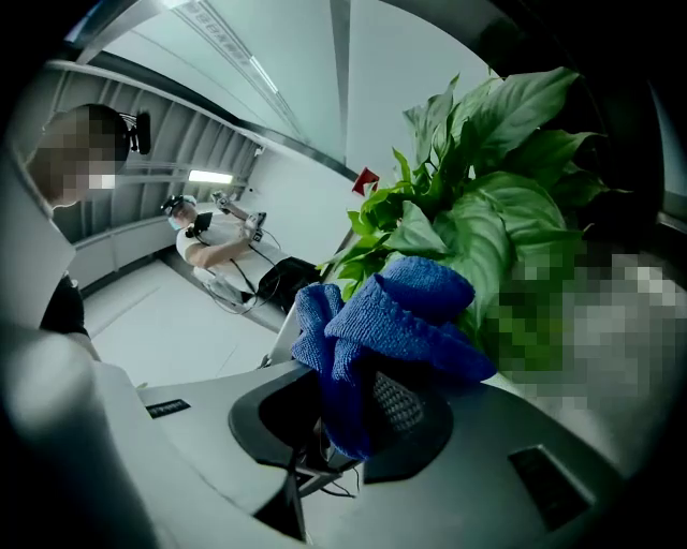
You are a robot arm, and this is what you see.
which farther pixel (210, 186) or pixel (204, 317): Pixel (210, 186)
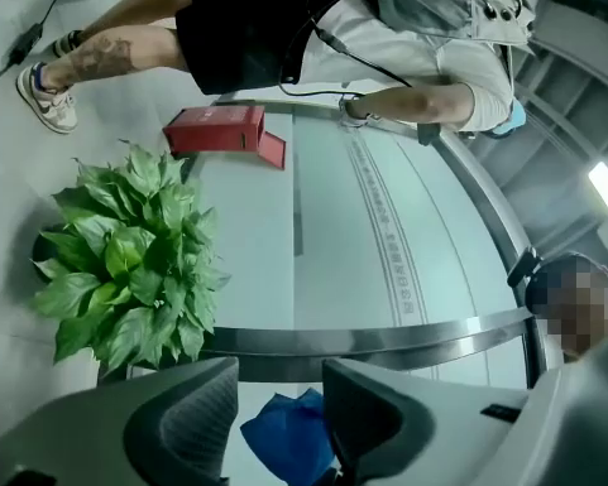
which farther pixel (204, 165) or pixel (450, 193): Pixel (450, 193)
